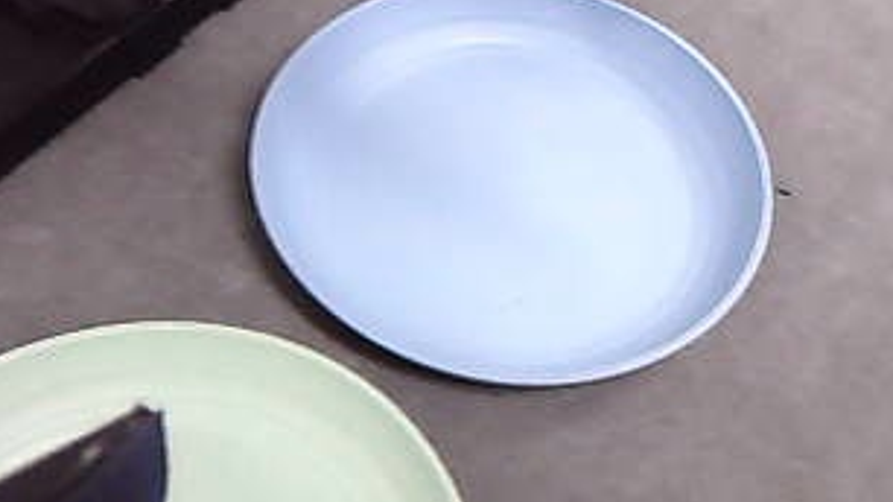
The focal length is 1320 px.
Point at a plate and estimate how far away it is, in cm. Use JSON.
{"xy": [506, 173], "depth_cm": 53.5}
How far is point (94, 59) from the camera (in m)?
0.514
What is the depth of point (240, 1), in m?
0.575
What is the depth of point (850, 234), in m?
0.549
